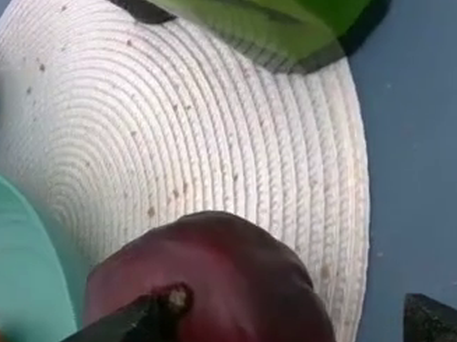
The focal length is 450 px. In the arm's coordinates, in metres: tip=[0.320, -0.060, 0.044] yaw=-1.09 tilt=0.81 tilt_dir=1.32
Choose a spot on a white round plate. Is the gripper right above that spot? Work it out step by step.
White round plate: pixel (192, 147)
Where the gripper would land: (279, 311)
Offset right in the image ≈ -0.074 m
Offset up in the image ≈ 0.070 m
Image right, in the arm's axes = (cos(yaw), sin(yaw)) = (cos(-1.09), sin(-1.09)) = (0.462, -0.887)
Image up, in the arm's axes = (-sin(yaw), cos(yaw)) = (0.887, 0.462)
Move = offset right * image right + offset up * image up = -0.074 * (0.462, -0.887) + 0.070 * (0.887, 0.462) = (0.028, 0.098) m
New position = tip + move = (0.320, -0.060) + (0.028, 0.098) = (0.348, 0.038) m
Length of the move = sqrt(0.028^2 + 0.098^2) = 0.102 m
Lined up (within 0.02 m)? 0.102 >= 0.02, so no
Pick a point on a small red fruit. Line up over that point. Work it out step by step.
Small red fruit: pixel (221, 328)
Where the gripper would land: (279, 311)
Offset right in the image ≈ -0.004 m
Offset up in the image ≈ -0.004 m
Image right, in the arm's axes = (cos(yaw), sin(yaw)) = (cos(-1.09), sin(-1.09)) = (0.462, -0.887)
Image up, in the arm's axes = (-sin(yaw), cos(yaw)) = (0.887, 0.462)
Move = offset right * image right + offset up * image up = -0.004 * (0.462, -0.887) + (-0.004) * (0.887, 0.462) = (-0.005, 0.002) m
New position = tip + move = (0.320, -0.060) + (-0.005, 0.002) = (0.315, -0.058) m
Length of the move = sqrt((-0.005)^2 + 0.002^2) = 0.005 m
Already lined up (within 0.02 m)? 0.005 < 0.02, so yes
